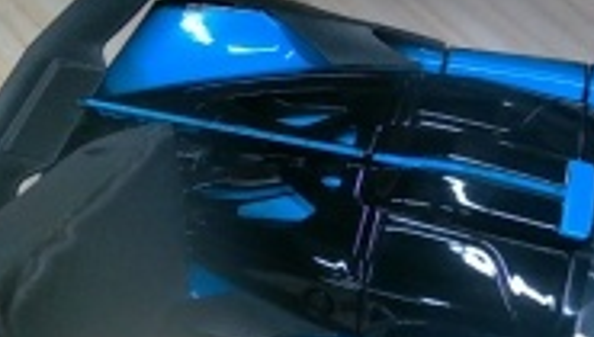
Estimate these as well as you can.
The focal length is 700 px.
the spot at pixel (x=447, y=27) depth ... 15 centimeters
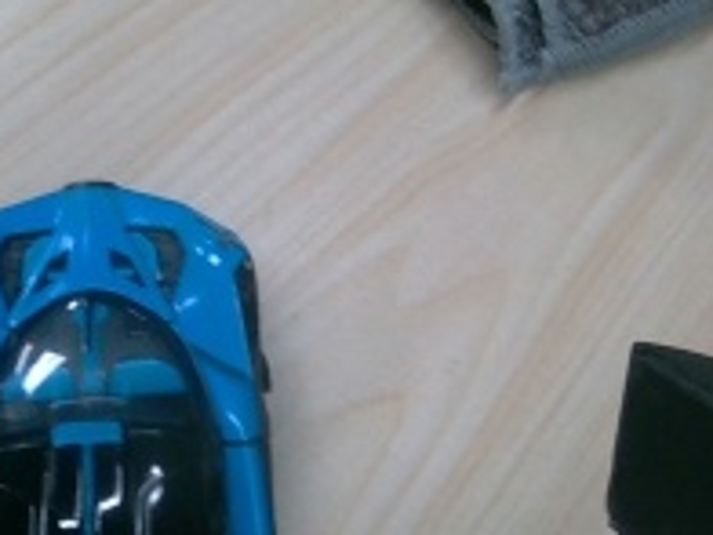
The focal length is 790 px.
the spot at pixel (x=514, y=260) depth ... 20 centimeters
